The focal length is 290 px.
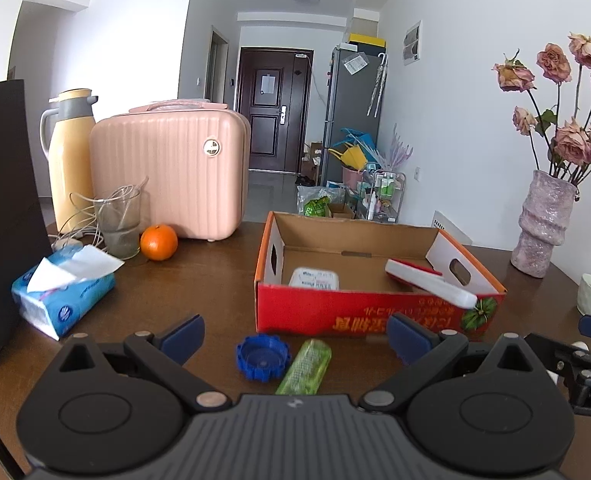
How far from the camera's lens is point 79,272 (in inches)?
11.13

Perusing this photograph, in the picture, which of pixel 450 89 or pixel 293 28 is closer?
pixel 450 89

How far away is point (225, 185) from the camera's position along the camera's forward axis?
1.497 feet

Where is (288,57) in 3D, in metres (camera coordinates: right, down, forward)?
(-0.119, -2.904, 3.909)

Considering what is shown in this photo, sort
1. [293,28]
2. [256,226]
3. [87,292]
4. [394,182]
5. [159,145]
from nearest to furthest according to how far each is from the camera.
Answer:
[87,292], [159,145], [256,226], [394,182], [293,28]

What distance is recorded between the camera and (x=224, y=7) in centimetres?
276.4

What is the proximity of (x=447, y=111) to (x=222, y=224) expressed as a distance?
1481 mm

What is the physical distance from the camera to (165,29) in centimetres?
194.6

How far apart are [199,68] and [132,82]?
30.60 inches

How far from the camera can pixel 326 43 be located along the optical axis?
3747mm

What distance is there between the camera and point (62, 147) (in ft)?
1.36

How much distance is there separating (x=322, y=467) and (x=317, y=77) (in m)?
4.77

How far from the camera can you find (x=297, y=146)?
14.841ft

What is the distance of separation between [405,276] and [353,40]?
3138mm

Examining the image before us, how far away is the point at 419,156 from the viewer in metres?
1.74

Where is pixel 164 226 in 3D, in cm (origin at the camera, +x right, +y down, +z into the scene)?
(-21.6, -2.3, 44.1)

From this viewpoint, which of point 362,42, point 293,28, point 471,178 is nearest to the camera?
point 471,178

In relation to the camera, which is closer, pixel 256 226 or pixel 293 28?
pixel 256 226

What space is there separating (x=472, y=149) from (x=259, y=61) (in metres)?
3.98

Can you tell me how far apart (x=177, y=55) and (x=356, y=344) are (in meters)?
2.78

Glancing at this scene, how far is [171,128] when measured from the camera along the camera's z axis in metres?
0.41

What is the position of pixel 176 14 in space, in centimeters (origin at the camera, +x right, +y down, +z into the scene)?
(-110.6, -211.4, 188.4)

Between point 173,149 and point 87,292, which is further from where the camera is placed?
point 173,149
